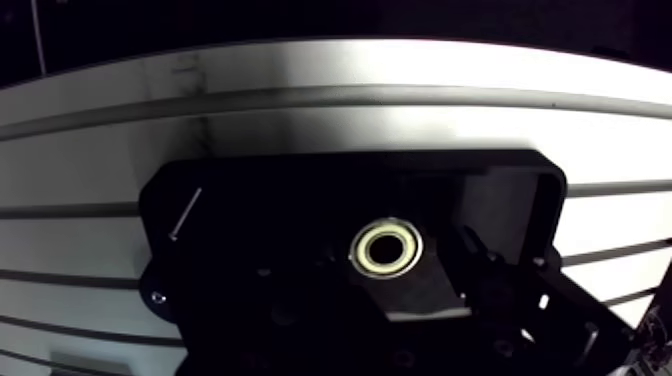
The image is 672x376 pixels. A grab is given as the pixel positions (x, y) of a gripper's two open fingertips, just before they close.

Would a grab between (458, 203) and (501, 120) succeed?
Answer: Yes

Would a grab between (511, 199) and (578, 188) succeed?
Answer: Yes

